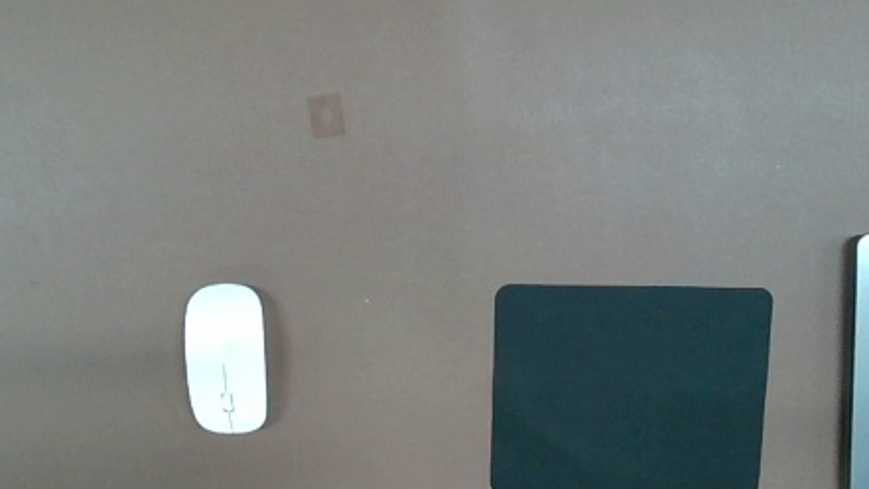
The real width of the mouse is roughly 6.0 cm.
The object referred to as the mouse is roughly 11.1 cm long.
